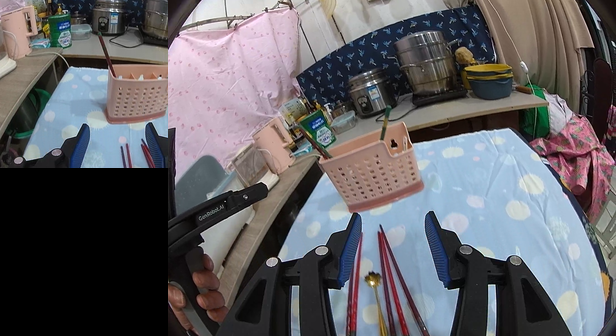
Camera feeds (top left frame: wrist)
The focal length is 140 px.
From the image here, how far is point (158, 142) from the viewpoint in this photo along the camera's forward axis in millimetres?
76

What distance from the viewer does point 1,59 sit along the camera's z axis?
52.2 cm

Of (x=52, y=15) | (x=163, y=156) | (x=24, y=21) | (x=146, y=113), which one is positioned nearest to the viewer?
(x=163, y=156)

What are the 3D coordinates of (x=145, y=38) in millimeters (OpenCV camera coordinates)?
(366, -287, 748)

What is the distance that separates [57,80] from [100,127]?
512 mm

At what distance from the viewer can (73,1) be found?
1068 millimetres

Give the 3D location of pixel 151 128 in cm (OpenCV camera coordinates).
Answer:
(5.3, 3.6, 9.6)

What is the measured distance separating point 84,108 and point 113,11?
2.246ft

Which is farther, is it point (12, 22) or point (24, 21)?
point (24, 21)

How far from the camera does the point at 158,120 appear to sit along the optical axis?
1.115 ft

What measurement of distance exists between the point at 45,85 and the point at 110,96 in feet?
1.88

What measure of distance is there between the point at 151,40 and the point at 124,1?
33.6 centimetres

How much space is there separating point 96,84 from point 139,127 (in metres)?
0.22

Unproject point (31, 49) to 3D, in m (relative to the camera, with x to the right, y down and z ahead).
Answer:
(-0.294, -0.183, 0.688)

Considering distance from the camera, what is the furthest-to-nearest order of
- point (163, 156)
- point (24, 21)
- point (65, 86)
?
point (24, 21) > point (65, 86) > point (163, 156)

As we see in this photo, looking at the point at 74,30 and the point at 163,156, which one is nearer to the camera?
the point at 163,156

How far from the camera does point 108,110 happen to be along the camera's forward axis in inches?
13.83

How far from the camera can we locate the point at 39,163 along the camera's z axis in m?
0.07

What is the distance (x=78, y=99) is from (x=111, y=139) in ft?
0.57

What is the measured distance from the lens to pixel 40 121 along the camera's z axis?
0.37 metres

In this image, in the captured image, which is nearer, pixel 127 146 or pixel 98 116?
pixel 127 146

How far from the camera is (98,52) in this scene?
0.69 meters

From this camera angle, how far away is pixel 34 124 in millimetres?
676
